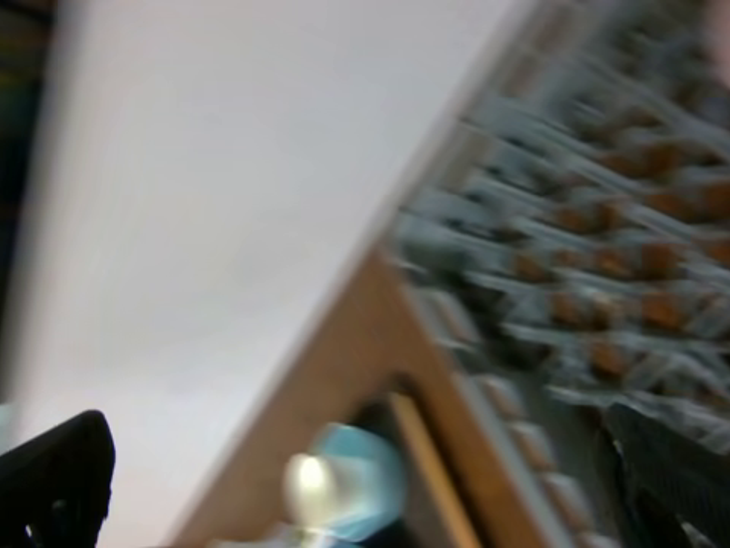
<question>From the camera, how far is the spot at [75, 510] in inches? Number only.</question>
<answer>3.2</answer>
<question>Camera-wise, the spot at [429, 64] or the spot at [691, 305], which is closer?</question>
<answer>spot at [691, 305]</answer>
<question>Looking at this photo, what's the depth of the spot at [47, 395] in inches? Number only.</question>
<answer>26.6</answer>
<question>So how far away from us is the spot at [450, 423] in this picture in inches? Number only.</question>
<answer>19.8</answer>
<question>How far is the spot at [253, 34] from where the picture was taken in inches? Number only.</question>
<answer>17.3</answer>
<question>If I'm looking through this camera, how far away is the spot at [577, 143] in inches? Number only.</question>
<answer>16.3</answer>
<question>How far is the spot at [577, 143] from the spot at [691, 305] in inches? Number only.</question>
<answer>6.2</answer>
